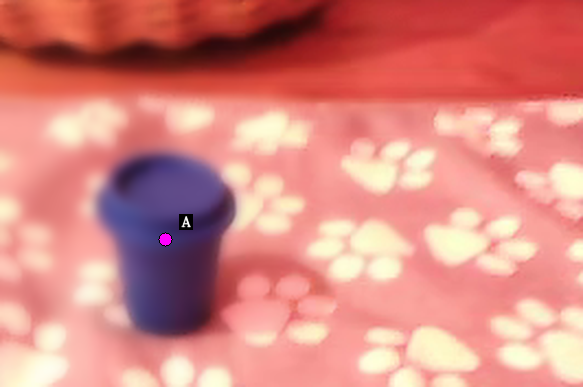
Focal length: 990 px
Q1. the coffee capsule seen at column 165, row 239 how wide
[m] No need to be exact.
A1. Approx. 0.03 m.

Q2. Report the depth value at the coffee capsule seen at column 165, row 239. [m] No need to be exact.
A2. Approx. 0.24 m.

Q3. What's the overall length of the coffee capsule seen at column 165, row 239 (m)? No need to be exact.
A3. Approx. 0.05 m.

